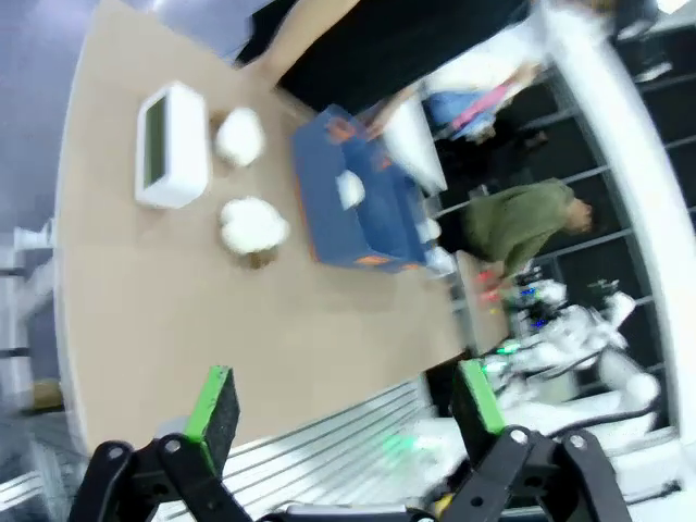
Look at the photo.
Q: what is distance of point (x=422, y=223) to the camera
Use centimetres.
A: 91.8 cm
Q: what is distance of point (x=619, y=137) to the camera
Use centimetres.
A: 287.6 cm
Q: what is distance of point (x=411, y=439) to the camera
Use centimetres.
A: 106.2 cm
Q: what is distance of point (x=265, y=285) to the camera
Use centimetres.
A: 52.4 cm
